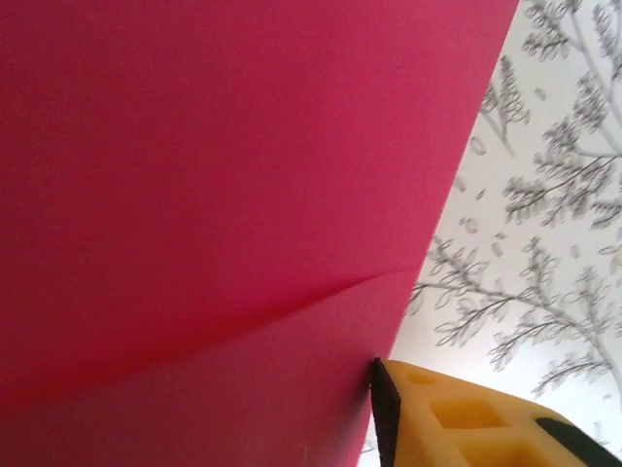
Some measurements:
Prompt: Next: point (240,23) or point (540,112), which is closer to the camera?
A. point (240,23)
B. point (540,112)
Response: A.

Prompt: does the camera sit more than 7.2 cm from point (422,167)
A. No
B. Yes
Response: B.

Prompt: is point (339,164) closer than 4 cm to the camera
A. No
B. Yes
Response: A.

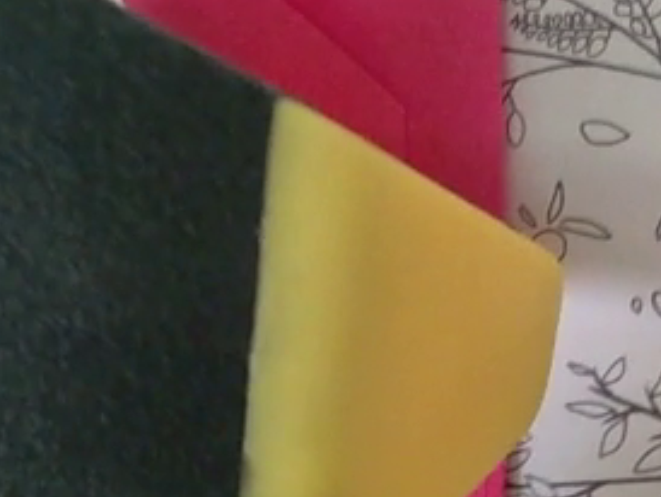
Prompt: Next: point (498,322) or point (259,18), which is closer to the camera?
A. point (498,322)
B. point (259,18)
Response: A.

Prompt: does the camera sit more than 10 cm from point (461,389)
A. No
B. Yes
Response: A.

Prompt: is point (587,421) closer than 9 cm to the camera
A. No
B. Yes
Response: A.

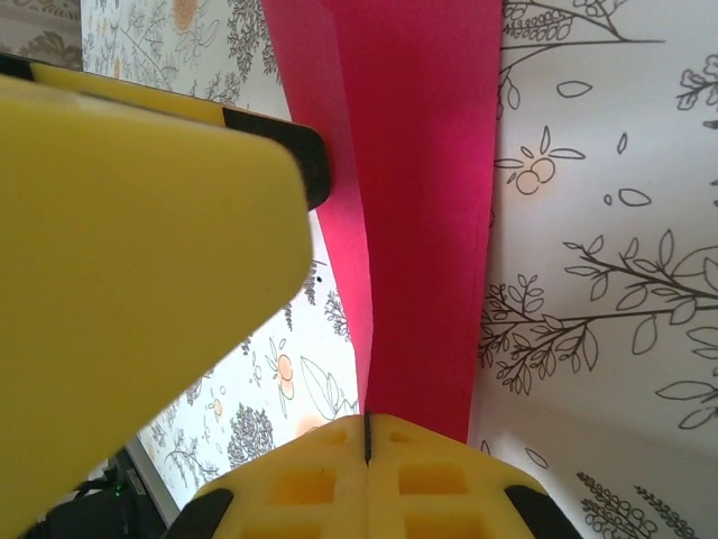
Prompt: Next: point (86,32) or point (390,325), which is closer to the camera?
A. point (86,32)
B. point (390,325)
Response: B.

Prompt: does the camera sit more than 20 cm from point (364,185)
A. Yes
B. No
Response: B.

Prompt: is point (573,428) closer than 20 cm to the camera
A. No
B. Yes
Response: B.

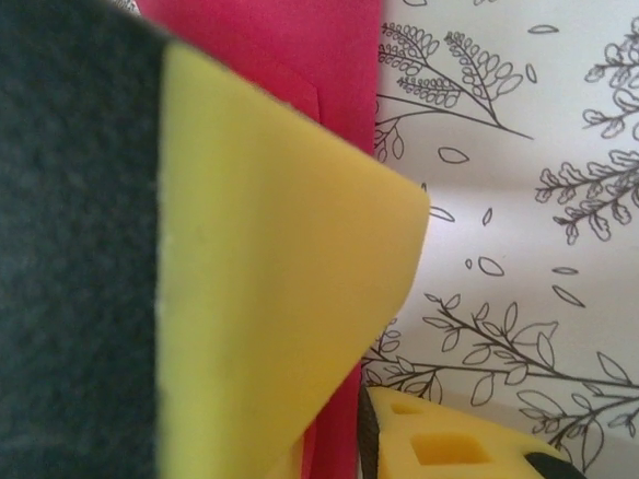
Prompt: Next: point (347,32) or point (635,198), which is closer to the camera?
A. point (347,32)
B. point (635,198)
Response: B.

Prompt: does the camera sit more than 4 cm from point (503,194)
A. No
B. Yes
Response: B.

Prompt: is point (339,433) closer than 20 cm to the camera
A. Yes
B. No
Response: A.

